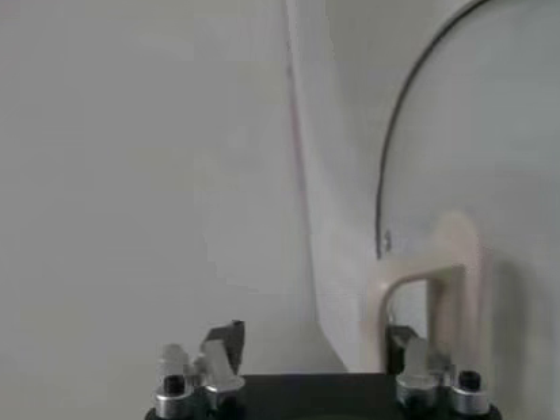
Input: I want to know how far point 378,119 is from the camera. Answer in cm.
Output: 32.3 cm
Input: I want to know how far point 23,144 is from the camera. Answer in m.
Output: 0.520 m
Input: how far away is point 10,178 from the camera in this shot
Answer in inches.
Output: 20.5 in
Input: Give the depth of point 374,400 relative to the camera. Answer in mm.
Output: 155 mm
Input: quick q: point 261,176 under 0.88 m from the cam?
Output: yes
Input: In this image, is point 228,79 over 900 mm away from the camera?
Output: no
